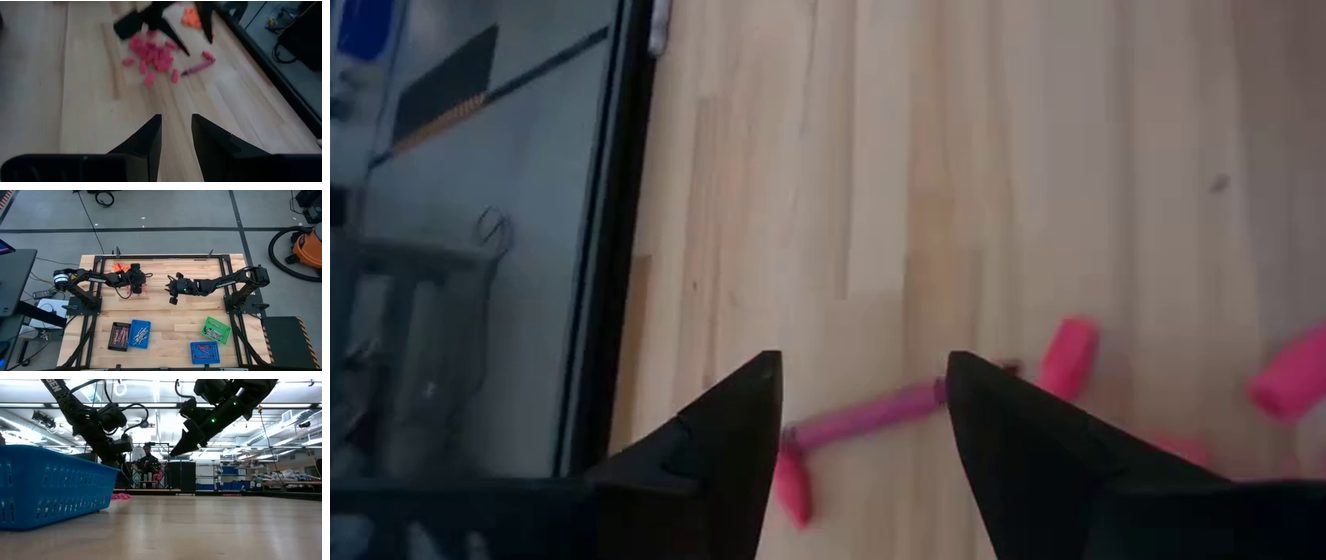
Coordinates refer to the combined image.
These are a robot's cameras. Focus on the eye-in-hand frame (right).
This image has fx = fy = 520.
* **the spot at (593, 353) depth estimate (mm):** 246
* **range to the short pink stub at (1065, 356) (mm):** 136
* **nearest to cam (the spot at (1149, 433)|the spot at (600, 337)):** spot at (1149, 433)
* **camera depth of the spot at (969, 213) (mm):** 164
